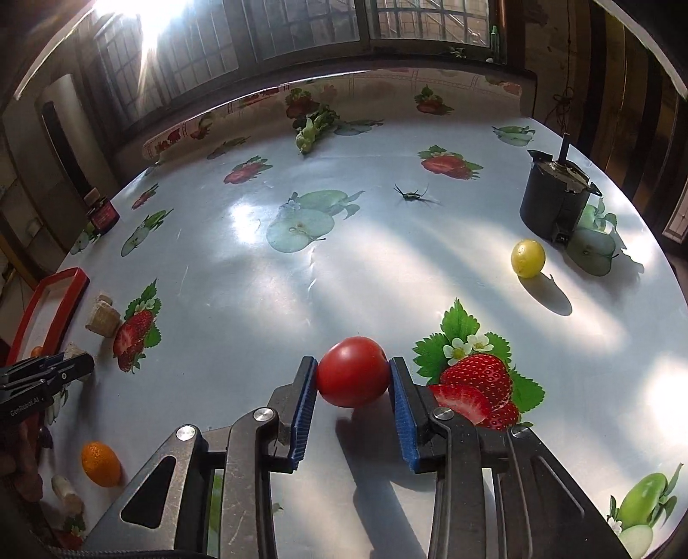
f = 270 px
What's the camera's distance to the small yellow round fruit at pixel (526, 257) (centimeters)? 14.8 cm.
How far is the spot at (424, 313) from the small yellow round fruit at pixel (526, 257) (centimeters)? 8.3 cm.
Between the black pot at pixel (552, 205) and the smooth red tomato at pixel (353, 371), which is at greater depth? The black pot.
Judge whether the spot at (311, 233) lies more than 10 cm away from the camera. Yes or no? Yes.
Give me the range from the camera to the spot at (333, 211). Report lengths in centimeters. 23.0 cm.
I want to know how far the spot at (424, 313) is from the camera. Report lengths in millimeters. 156 mm.
